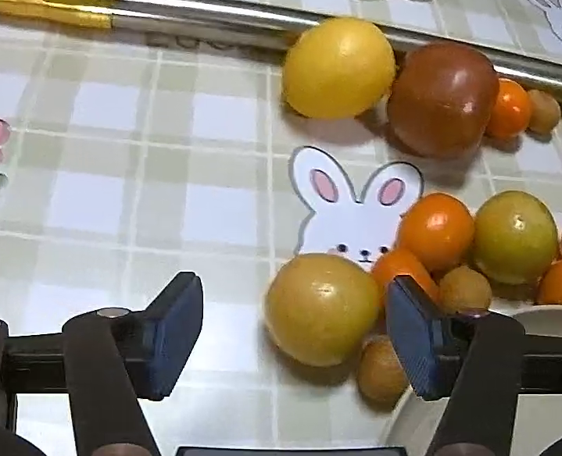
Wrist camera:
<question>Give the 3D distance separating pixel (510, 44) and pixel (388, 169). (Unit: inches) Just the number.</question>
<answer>7.1</answer>
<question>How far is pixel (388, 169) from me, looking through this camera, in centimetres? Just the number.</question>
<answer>31.1</answer>
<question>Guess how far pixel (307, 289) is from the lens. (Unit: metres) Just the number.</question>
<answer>0.222</answer>
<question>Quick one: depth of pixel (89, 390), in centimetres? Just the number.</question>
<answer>8.0</answer>
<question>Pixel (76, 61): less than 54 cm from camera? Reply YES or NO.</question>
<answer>YES</answer>
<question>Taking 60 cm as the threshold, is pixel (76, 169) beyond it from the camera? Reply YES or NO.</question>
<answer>NO</answer>
